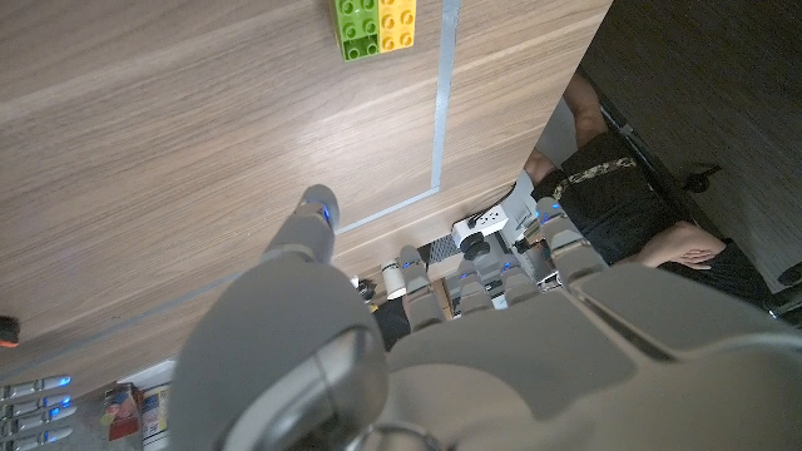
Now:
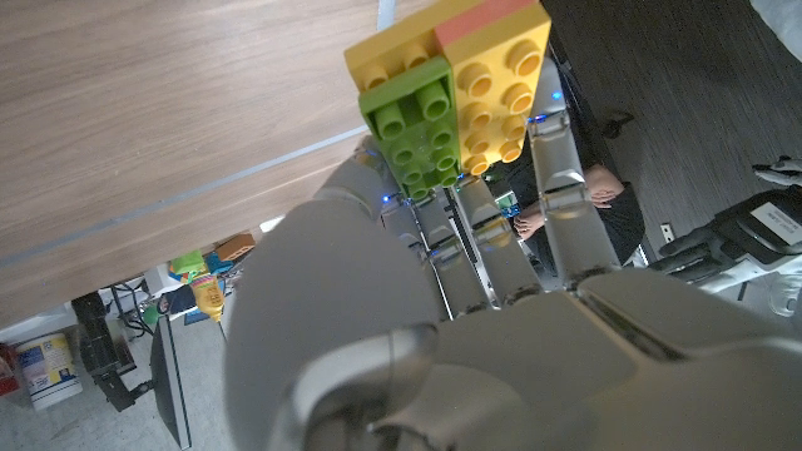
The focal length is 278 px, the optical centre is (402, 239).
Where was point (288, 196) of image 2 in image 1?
[361, 257]
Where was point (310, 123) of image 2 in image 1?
[382, 191]
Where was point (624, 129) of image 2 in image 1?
[712, 181]
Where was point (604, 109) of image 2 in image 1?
[681, 163]
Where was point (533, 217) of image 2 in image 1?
hidden
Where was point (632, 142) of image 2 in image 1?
[726, 194]
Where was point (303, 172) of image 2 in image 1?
[375, 234]
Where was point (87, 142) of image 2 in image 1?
[238, 211]
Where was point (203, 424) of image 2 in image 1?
out of view
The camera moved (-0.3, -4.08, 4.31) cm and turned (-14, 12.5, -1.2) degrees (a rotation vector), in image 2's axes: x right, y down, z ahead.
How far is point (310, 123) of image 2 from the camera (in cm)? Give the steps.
In image 1: (382, 191)
Lens distortion: small, but non-square pixels can throw off triangulation
Depth ~ 38.8 cm
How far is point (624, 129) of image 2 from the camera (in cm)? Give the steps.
In image 1: (712, 181)
Lens distortion: small, but non-square pixels can throw off triangulation
Depth ~ 154.9 cm
